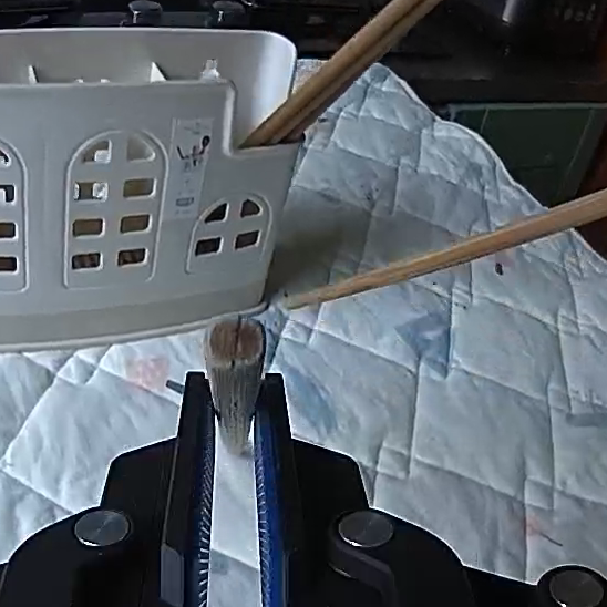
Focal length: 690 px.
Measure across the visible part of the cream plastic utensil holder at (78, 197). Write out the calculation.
True size ≈ 15.3 cm
Edges: (87, 29), (99, 341)
Size in pixels = √((99 − 87)² + (341 − 29)²) = 312 px
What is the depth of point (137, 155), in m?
0.29
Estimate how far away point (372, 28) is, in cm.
26.5
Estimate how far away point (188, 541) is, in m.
0.08
